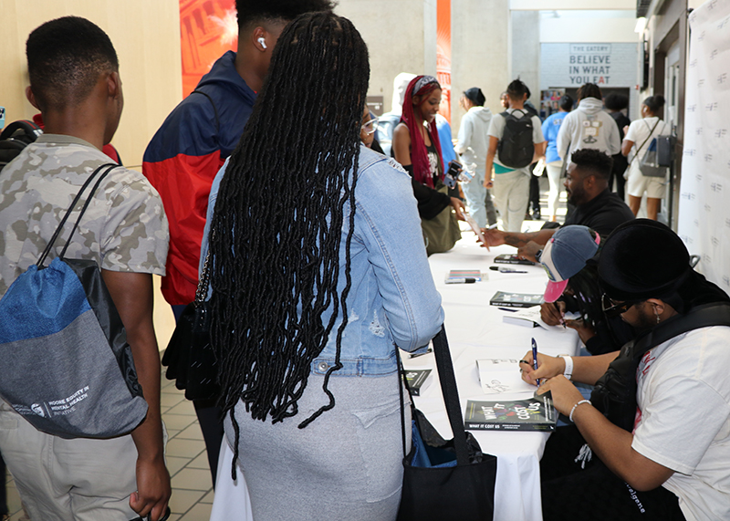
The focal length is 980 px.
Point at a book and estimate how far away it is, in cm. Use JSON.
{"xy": [512, 414], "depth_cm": 219.0}
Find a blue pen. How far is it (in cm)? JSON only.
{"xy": [535, 358], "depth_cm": 237.8}
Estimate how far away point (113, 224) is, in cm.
185.5
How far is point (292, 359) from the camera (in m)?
1.709
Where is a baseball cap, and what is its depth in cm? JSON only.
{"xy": [567, 257], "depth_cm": 283.5}
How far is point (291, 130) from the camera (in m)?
1.711
